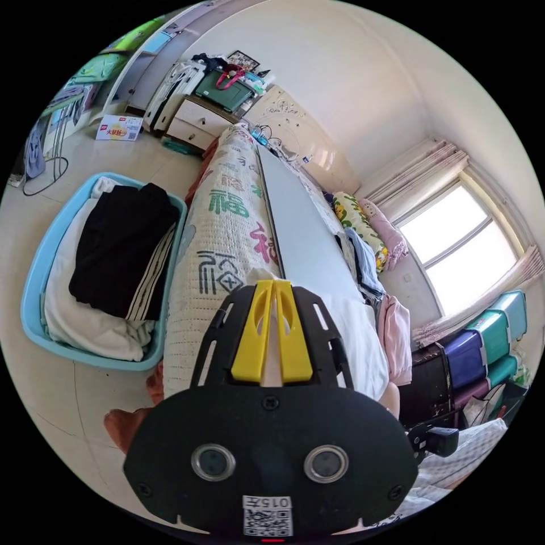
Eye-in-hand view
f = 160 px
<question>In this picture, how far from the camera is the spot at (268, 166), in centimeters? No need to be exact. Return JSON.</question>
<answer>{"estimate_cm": 73}</answer>
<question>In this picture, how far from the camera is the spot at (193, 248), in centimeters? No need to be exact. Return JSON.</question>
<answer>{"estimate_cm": 23}</answer>
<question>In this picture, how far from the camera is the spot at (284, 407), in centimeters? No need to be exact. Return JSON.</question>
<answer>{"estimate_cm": 4}</answer>
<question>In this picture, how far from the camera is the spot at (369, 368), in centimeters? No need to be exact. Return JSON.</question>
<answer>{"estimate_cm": 31}</answer>
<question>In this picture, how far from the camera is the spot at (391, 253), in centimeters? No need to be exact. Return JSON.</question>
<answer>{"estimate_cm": 143}</answer>
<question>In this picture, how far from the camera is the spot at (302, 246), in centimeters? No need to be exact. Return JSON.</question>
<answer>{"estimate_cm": 43}</answer>
